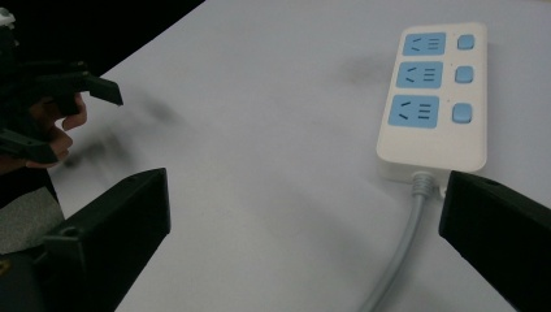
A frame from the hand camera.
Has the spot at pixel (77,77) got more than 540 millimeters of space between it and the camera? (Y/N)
N.

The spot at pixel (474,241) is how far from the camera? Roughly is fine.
Roughly 82 millimeters.

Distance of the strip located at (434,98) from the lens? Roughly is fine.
Roughly 221 millimeters.

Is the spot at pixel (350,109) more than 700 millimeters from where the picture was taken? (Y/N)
N.

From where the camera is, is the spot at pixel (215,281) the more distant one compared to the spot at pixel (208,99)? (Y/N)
N.

